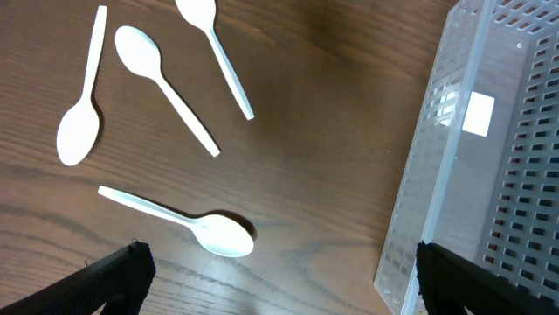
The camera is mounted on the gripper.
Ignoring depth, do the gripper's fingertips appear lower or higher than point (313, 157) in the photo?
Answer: In the photo, the gripper's fingertips appear lower than point (313, 157).
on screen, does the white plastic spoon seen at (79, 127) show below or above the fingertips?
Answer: The white plastic spoon seen at (79, 127) appears above the fingertips in the image.
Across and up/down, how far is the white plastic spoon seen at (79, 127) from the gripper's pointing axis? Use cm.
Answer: The gripper should go 20.3 centimeters to the left and 2.4 centimeters down.
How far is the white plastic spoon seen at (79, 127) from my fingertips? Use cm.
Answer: About 28.3 centimeters straight-line.
